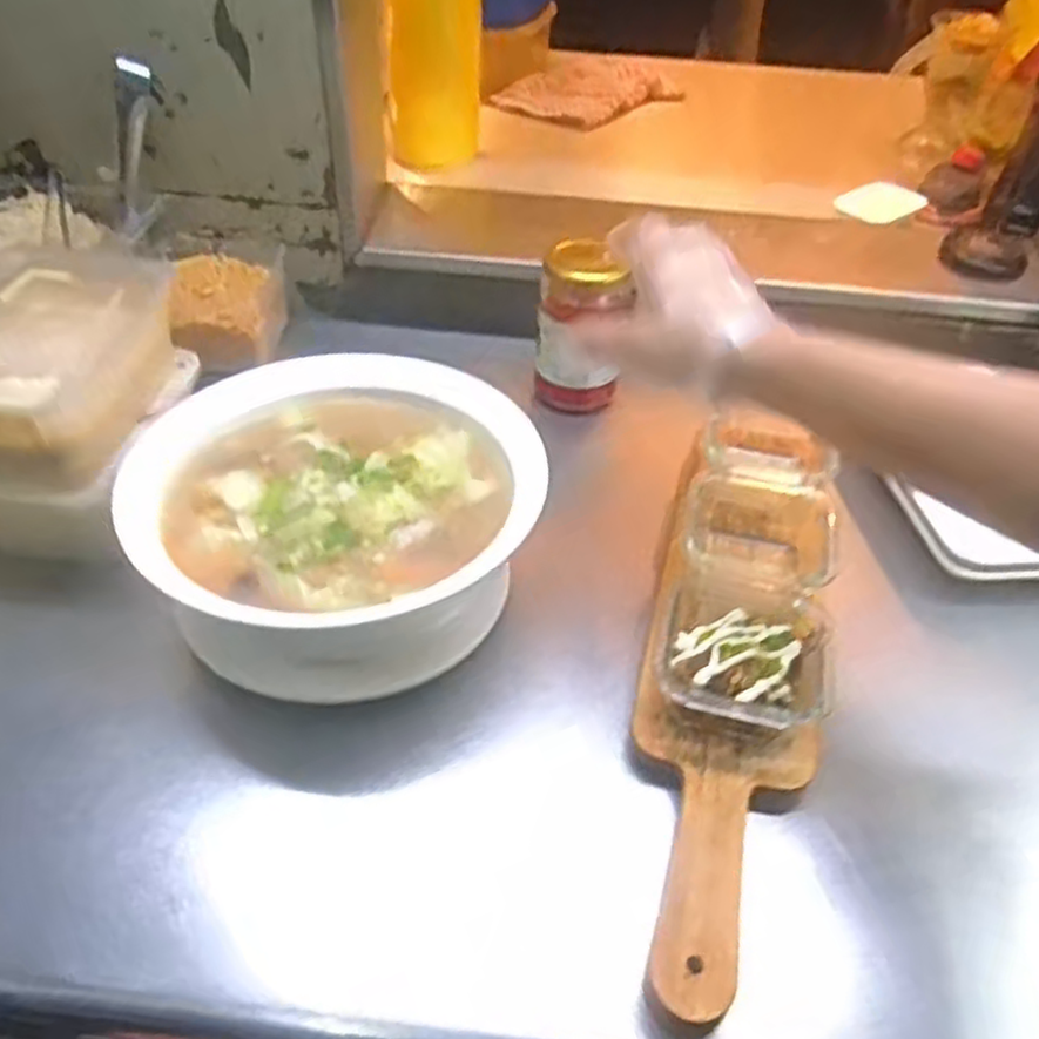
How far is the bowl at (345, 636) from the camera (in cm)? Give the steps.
Opposite edges: (111, 503), (546, 503)
Actual size ≈ 26.2 cm
Size in pixels = 546 − 111 = 435 px
Focal length ≈ 840 px
Distance = focal length × actual size / size in pixels = 840 × 26.2 / 435 = 50.6 cm
